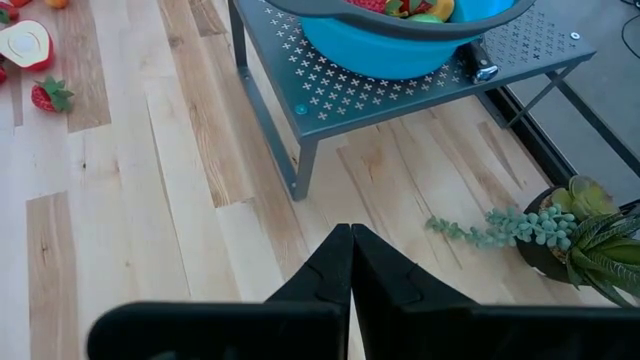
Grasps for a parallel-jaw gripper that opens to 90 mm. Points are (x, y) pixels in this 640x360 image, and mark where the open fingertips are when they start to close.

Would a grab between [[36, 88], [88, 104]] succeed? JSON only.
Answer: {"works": true}

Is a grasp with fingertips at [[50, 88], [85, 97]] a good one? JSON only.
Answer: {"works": true}

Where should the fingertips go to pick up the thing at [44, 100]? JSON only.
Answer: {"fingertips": [[45, 117], [75, 88]]}

